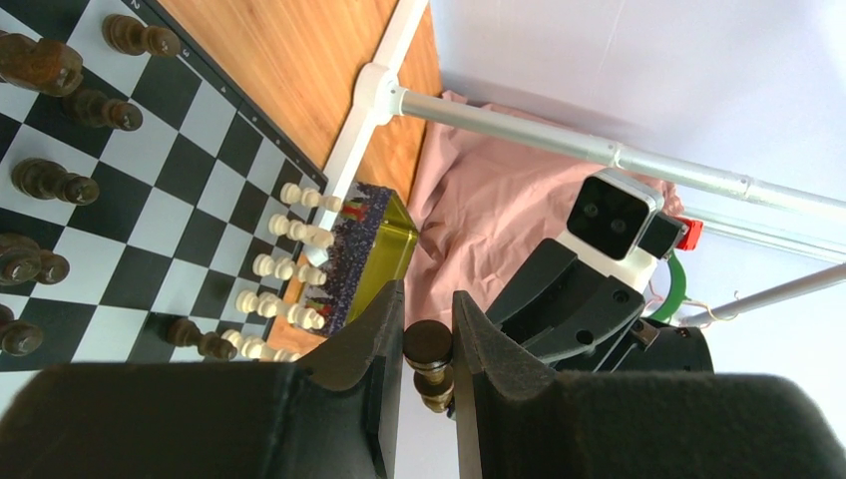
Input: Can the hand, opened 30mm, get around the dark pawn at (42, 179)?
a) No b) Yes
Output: b) Yes
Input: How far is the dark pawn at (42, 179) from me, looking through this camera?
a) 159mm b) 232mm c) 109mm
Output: a) 159mm
